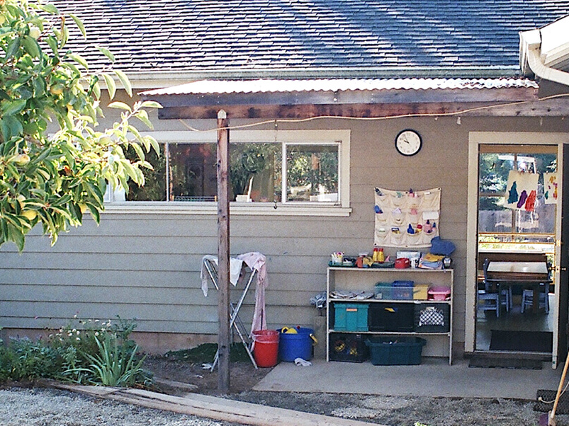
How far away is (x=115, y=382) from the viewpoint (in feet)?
21.2

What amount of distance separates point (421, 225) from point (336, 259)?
0.92 meters

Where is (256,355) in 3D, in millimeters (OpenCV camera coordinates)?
(-282, 1417, 7905)

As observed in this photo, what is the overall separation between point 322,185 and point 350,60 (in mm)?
1304

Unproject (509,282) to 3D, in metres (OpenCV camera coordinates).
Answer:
(3.08, 0.95, 10.98)

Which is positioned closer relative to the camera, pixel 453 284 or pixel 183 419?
pixel 183 419

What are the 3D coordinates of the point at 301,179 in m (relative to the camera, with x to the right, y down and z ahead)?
(0.18, -0.35, 8.27)

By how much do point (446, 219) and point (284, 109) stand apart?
246 cm

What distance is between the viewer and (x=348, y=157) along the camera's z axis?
8153 millimetres

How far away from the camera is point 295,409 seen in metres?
6.32

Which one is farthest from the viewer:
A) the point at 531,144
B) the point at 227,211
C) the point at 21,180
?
the point at 531,144

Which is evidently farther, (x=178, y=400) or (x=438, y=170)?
(x=438, y=170)

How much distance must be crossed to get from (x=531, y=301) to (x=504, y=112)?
5711mm

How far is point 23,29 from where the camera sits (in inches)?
108

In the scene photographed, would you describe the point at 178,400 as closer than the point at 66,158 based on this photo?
No

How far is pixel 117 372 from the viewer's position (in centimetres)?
653

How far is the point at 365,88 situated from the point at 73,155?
3.67m

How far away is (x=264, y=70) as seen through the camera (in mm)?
7958

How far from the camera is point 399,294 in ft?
26.3

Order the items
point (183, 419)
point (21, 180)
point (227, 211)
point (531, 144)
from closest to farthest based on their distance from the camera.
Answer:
point (21, 180) < point (183, 419) < point (227, 211) < point (531, 144)

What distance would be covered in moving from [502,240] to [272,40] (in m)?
6.85

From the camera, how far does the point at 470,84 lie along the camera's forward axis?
20.4 ft

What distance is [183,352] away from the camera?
8.49 meters
